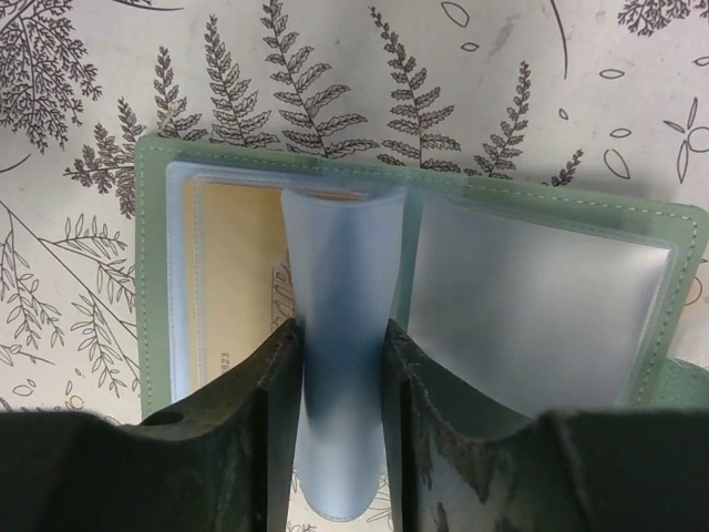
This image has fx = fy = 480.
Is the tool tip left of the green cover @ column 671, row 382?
yes
